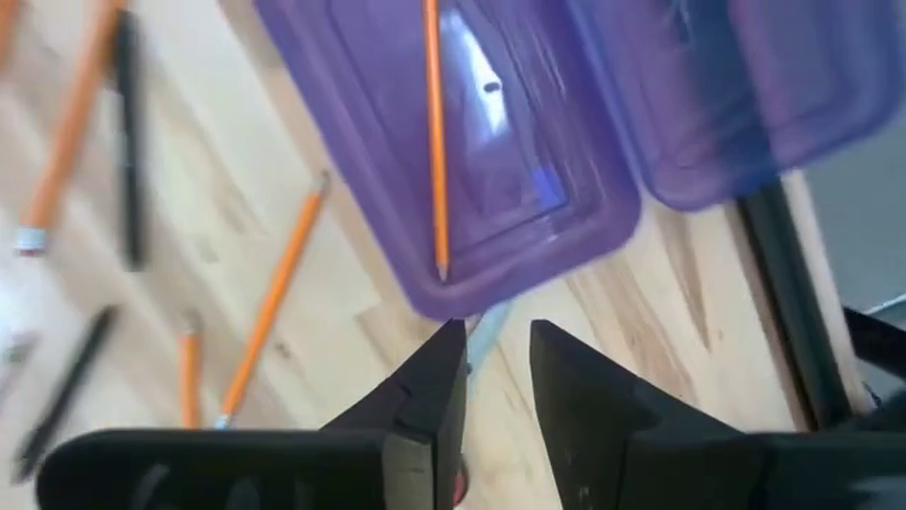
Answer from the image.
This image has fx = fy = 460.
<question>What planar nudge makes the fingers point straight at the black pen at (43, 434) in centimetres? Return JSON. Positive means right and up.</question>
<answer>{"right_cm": -27.8, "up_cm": -15.5}</answer>
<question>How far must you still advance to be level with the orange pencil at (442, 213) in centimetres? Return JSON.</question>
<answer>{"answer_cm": 16.7}</answer>
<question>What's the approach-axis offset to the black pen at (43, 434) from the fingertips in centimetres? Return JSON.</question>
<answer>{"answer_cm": 14.1}</answer>
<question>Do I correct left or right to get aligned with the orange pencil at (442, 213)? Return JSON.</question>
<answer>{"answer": "left"}</answer>
